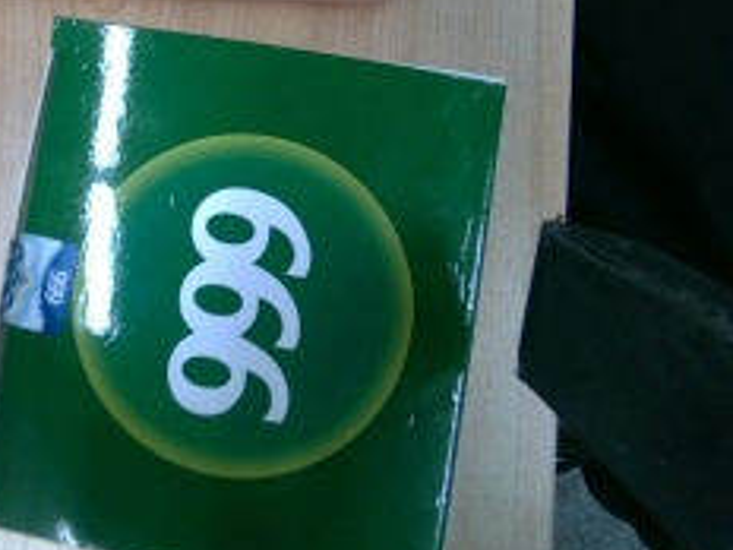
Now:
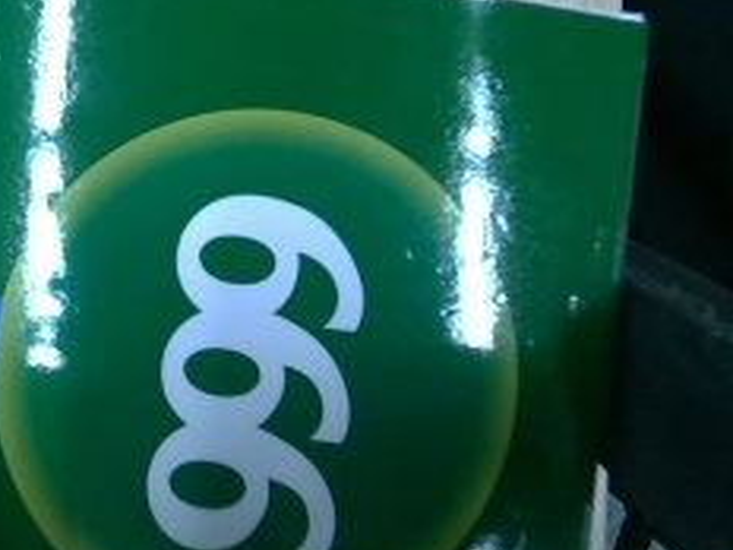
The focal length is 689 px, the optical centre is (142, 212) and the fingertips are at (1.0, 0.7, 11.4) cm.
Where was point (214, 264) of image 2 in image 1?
[215, 231]
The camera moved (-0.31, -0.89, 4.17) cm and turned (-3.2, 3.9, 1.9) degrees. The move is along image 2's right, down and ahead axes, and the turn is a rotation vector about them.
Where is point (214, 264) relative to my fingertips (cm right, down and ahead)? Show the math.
In image 1: (215, 231)
Lens distortion: small
Without the rotation = (215, 231) rotated by (3.2, -3.9, -1.9) degrees = (168, 191)
Shift in y = 191 − 264 = -73 px
Pixels from centre = 191 − 212 = -21 px
Depth = (focal length × move down − pixels from centre × move ahead) ÷ shift = (689 × (-0.89) − (-21) × 4.17) ÷ (-73) = (-613.21 − (-87.57)) ÷ (-73) = -525.64 ÷ (-73) = 7.2 cm
Right of the camera = (x − centre x) × depth ÷ focal length = (214 − 142) × 7.2 ÷ 689 = 0.8 cm
Down from the camera = (y − centre y) × depth ÷ focal length = (264 − 212) × 7.2 ÷ 689 = 0.5 cm
Offset = (right, down, depth) − fingertips = (0.8, 0.5, 7.2) − (1.0, 0.7, 11.4) = (-0.2, -0.2, -4.2) cm
Between the fingers? maybe
